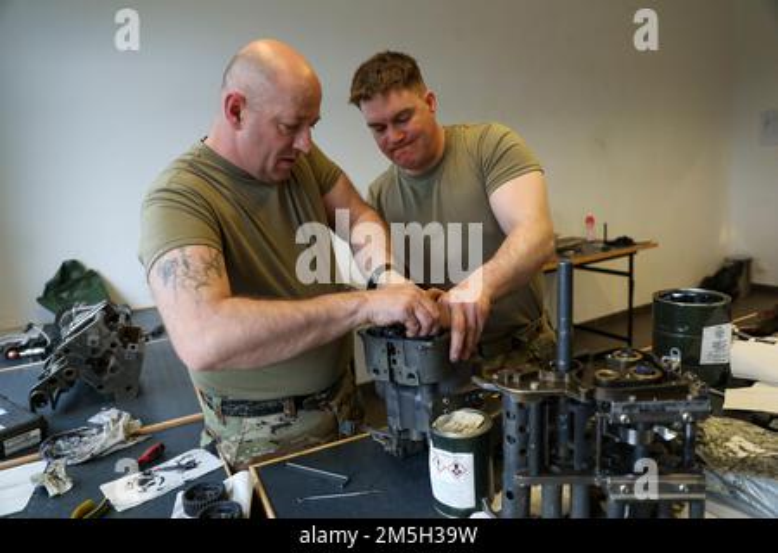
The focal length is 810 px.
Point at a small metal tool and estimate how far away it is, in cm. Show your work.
Location: (341, 495)
Endpoints: (298, 500), (381, 491)
Apparent size = sqrt((381 - 298)**2 + (500 - 491)**2) = 83 px
Real size ~ 14.3 cm
Distance from the camera = focal length * real size / apparent size = 810 * 14.3 / 83 = 139.6 cm
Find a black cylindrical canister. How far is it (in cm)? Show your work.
Location: (460, 462)
Endpoints: (459, 515), (465, 408)
Apparent size = sqrt((465 - 459)**2 + (515 - 408)**2) = 107 px
Real size ~ 16.8 cm
Distance from the camera = focal length * real size / apparent size = 810 * 16.8 / 107 = 127.2 cm
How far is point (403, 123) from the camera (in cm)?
199.0
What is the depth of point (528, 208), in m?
1.887
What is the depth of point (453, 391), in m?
1.418
